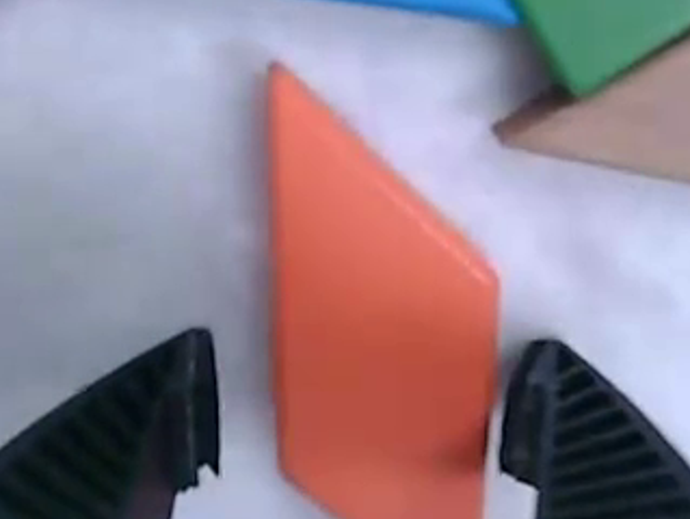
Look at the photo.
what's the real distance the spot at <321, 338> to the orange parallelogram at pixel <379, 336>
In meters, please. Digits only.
0.006

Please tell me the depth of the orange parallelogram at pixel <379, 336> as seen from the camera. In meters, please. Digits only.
0.105

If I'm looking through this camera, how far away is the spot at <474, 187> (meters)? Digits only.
0.104

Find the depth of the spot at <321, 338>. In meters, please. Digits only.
0.105

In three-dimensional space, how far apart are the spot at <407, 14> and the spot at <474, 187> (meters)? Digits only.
0.020

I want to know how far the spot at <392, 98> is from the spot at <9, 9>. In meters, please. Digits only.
0.039

